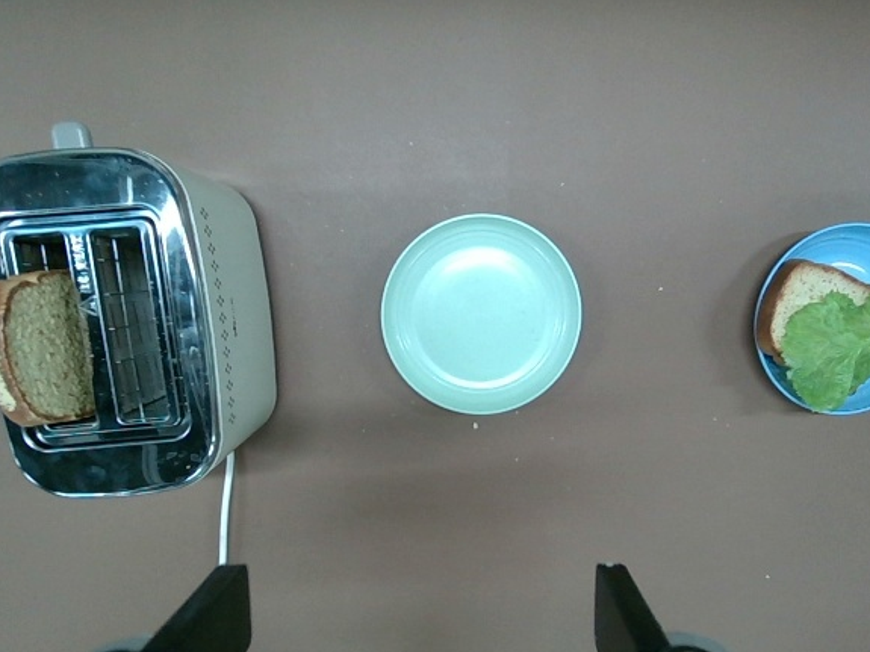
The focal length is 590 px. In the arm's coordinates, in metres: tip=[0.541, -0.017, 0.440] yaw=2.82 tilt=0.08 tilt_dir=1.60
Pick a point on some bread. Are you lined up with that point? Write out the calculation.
Bread: at (31, 326)
Spot straight below the gripper: (440, 344)
Error right in the picture ≈ -0.268 m
Error up in the picture ≈ 0.048 m
Picture right, in the arm's axes = (cos(yaw), sin(yaw)) = (cos(2.82), sin(2.82)) = (-0.949, 0.316)
Picture up, in the arm's axes = (-sin(yaw), cos(yaw)) = (-0.316, -0.949)
Move = error right * picture right + error up * picture up = -0.268 * (-0.949, 0.316) + 0.048 * (-0.316, -0.949) = (0.239, -0.130) m
Goal = tip + move = (0.541, -0.017) + (0.239, -0.130) = (0.780, -0.147) m
Distance to move = sqrt(0.239^2 + (-0.130)^2) = 0.272 m
Lined up (within 0.02 m)? 0.272 >= 0.02, so no
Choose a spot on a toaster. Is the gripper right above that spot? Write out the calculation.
Toaster: at (156, 241)
Spot straight below the gripper: (440, 344)
Error right in the picture ≈ -0.193 m
Error up in the picture ≈ 0.102 m
Picture right, in the arm's axes = (cos(yaw), sin(yaw)) = (cos(2.82), sin(2.82)) = (-0.949, 0.316)
Picture up, in the arm's axes = (-sin(yaw), cos(yaw)) = (-0.316, -0.949)
Move = error right * picture right + error up * picture up = -0.193 * (-0.949, 0.316) + 0.102 * (-0.316, -0.949) = (0.151, -0.158) m
Goal = tip + move = (0.541, -0.017) + (0.151, -0.158) = (0.692, -0.175) m
Distance to move = sqrt(0.151^2 + (-0.158)^2) = 0.219 m
Lined up (within 0.02 m)? 0.219 >= 0.02, so no
